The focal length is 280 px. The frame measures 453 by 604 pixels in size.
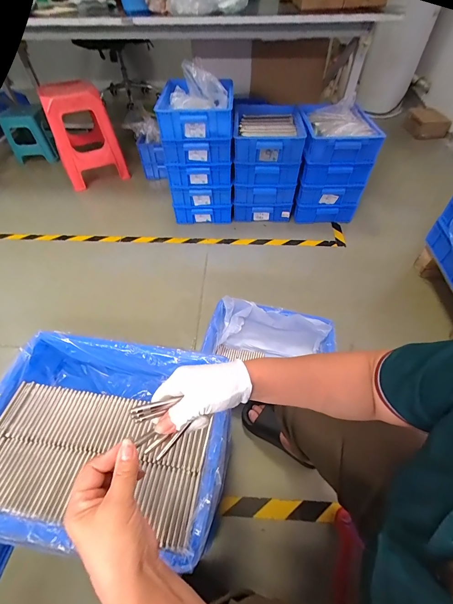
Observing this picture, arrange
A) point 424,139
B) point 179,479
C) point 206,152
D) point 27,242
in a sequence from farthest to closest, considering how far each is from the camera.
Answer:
point 424,139 → point 27,242 → point 206,152 → point 179,479

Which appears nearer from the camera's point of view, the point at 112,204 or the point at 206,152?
the point at 206,152

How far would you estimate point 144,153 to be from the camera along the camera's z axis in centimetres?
154.2

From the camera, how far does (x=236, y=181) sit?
1239 millimetres

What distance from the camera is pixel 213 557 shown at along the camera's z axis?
0.661m

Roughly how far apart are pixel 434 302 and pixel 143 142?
1.657m

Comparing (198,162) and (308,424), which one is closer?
(308,424)

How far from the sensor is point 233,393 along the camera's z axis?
0.322 meters

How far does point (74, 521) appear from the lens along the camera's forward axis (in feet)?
0.827

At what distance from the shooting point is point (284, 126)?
3.993 ft

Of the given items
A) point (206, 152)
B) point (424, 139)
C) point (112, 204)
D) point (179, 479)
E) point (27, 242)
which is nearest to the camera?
point (179, 479)

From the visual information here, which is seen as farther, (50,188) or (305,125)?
(50,188)

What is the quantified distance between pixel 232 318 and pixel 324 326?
0.308 metres

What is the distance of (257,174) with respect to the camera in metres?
1.210

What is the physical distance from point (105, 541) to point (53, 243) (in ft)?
4.378

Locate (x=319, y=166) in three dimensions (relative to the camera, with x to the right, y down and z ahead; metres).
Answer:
(0.389, -0.567, 1.164)

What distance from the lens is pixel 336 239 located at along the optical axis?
4.399 feet

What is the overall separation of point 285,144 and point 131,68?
1.880 metres

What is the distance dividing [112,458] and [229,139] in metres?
1.121

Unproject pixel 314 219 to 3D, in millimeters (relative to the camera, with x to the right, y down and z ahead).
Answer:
(438, -411, 1386)

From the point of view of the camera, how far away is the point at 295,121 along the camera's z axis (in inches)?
47.58

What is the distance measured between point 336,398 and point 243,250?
98.8 centimetres

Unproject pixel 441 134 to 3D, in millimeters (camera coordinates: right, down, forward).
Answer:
(1473, -1148, 1906)
